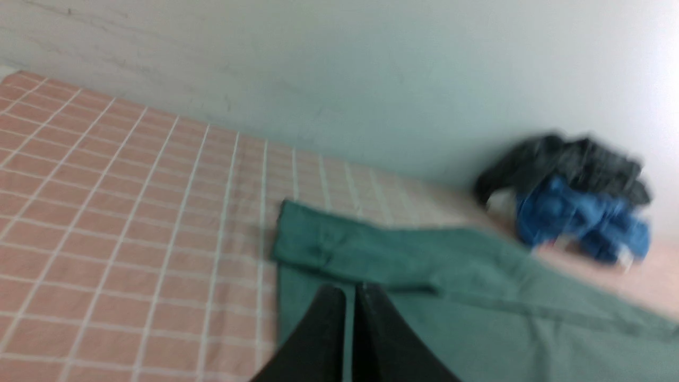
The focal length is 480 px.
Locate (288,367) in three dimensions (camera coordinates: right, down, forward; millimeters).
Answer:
(-9, 28, 77)

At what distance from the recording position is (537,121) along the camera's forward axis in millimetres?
818

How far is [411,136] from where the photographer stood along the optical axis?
0.81 metres

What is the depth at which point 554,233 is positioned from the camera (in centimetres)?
73.7

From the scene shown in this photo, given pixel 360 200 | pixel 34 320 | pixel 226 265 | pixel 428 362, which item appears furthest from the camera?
pixel 360 200

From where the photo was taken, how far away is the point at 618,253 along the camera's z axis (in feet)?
2.41

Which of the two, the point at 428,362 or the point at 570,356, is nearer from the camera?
the point at 428,362

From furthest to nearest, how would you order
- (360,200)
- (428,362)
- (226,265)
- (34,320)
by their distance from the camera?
(360,200) > (226,265) > (34,320) > (428,362)

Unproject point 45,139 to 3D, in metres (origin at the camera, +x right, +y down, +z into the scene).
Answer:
(-0.335, -0.064, 0.543)

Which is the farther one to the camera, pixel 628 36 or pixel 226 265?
pixel 628 36

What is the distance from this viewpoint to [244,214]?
54.1 centimetres

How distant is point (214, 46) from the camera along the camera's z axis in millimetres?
705

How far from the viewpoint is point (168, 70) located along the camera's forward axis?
71.8 centimetres

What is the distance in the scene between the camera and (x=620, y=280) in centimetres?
68.1

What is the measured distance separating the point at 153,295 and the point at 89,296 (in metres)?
0.05

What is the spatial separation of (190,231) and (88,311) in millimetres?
130

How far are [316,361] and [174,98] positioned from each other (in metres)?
0.73

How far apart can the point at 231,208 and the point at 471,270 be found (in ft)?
0.95

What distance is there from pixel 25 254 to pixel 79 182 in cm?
11.3

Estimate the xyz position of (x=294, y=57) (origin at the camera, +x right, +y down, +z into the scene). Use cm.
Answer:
(-7.2, -21.1, 72.4)

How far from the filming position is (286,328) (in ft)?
1.38

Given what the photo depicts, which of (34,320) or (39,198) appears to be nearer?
(34,320)

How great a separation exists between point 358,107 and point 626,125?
46.7 cm
